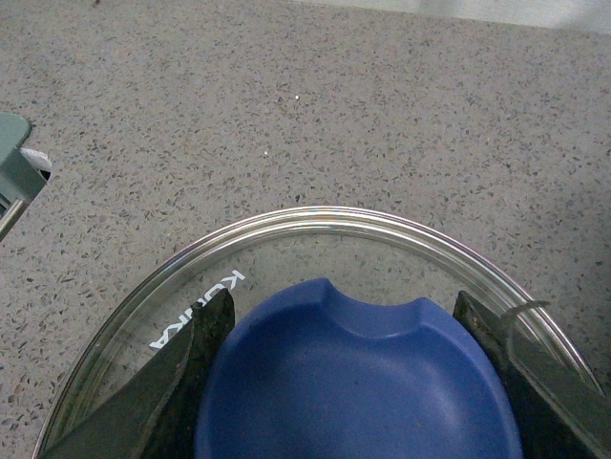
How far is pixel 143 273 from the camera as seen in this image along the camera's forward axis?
15.0cm

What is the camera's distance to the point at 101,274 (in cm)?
15.1

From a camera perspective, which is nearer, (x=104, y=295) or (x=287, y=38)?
(x=104, y=295)

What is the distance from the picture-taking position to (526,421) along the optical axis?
0.072m

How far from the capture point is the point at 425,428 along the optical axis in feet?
0.244

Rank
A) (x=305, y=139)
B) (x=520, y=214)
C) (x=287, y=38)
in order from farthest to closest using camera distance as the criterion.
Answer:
(x=287, y=38) > (x=305, y=139) > (x=520, y=214)

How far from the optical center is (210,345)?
85 millimetres

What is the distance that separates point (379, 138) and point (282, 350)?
141 millimetres

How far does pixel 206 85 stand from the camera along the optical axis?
0.219m

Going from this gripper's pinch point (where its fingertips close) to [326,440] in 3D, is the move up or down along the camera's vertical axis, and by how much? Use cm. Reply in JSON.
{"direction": "down", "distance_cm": 2.2}

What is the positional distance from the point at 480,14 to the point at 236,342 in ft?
0.959

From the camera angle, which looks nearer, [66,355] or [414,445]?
[414,445]

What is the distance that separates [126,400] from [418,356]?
0.183ft

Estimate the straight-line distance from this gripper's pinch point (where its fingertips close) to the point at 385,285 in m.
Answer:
0.048

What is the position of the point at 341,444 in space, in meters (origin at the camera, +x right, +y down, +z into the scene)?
(0.007, 0.041, 0.075)

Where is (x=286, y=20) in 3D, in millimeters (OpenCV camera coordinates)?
(-12, -147, 260)

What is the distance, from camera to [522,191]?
0.173 m

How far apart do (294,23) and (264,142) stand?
11.8cm

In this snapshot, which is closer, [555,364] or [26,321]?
[555,364]

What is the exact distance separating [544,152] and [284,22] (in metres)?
0.183

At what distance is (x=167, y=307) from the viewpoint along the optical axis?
0.136 metres

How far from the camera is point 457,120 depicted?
0.201 m

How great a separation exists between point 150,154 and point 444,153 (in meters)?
0.145

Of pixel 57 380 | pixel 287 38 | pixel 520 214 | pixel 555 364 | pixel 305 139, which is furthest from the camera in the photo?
pixel 287 38

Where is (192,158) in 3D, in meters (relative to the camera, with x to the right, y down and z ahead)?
(-0.055, -0.038, 0.186)

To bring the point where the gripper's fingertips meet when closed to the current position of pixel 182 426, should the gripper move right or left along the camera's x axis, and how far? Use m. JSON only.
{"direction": "left", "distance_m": 0.032}

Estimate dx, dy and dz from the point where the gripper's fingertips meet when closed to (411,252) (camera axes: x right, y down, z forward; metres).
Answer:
(0.032, -0.012, 0.047)
